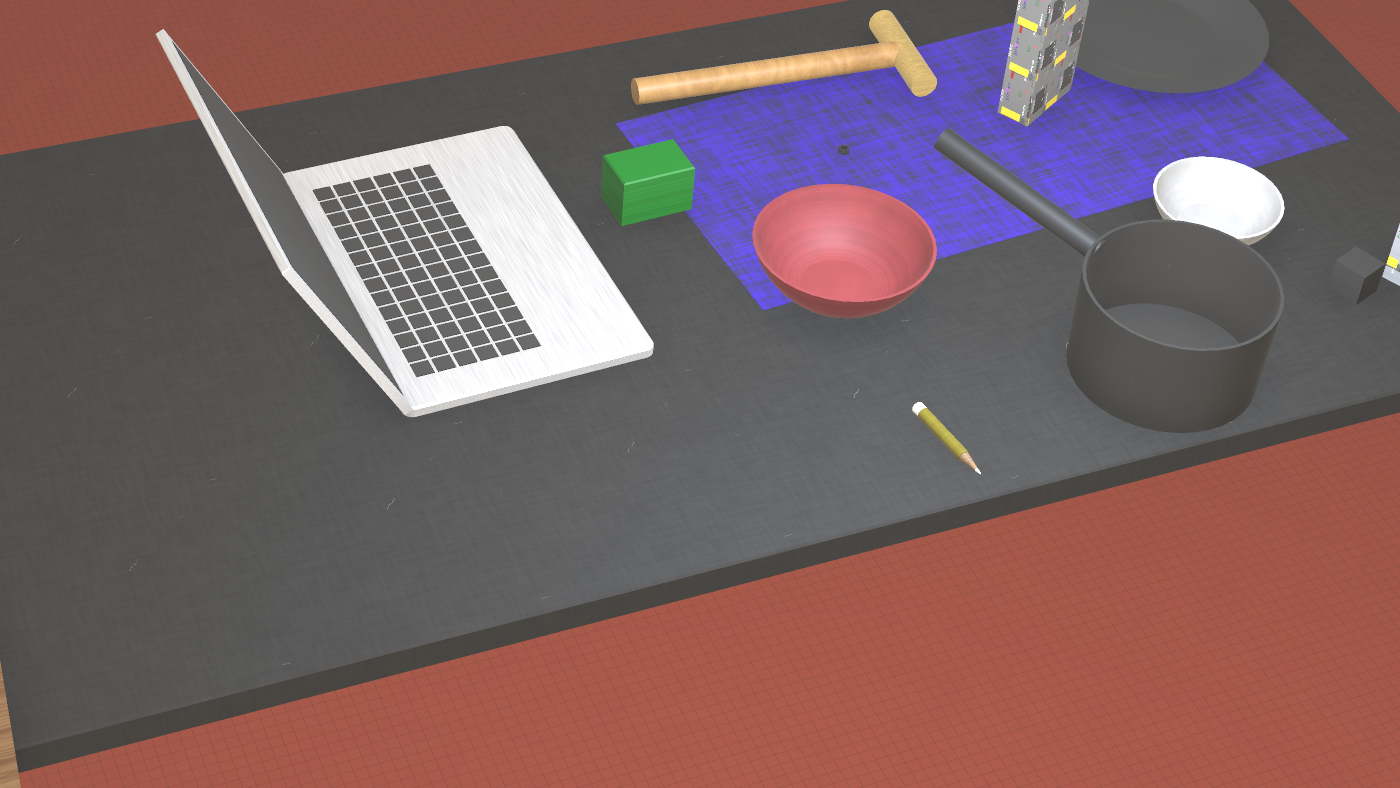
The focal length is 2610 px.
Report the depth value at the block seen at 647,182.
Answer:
The depth is 2.32 m.
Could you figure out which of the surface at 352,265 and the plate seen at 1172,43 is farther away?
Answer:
Farther: the plate seen at 1172,43
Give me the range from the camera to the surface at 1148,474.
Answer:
Around 2.19 m.
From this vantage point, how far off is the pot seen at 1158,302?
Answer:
Roughly 2.31 m from the viewpoint.
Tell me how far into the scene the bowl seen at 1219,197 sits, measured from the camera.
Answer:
The bowl seen at 1219,197 sits about 2.42 m away.
